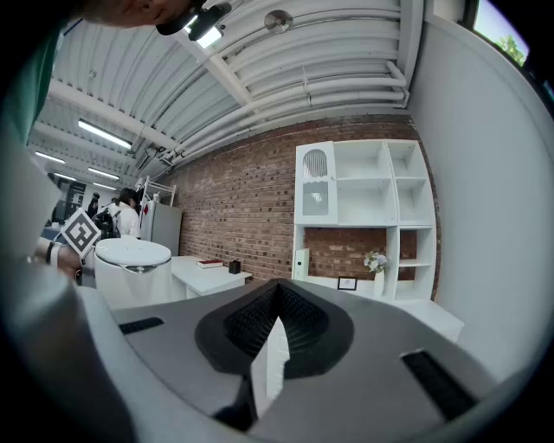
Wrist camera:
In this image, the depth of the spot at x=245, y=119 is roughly 1.47 metres.
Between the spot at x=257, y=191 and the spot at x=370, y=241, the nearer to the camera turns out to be the spot at x=370, y=241.
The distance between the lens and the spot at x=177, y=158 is 2.27 metres.
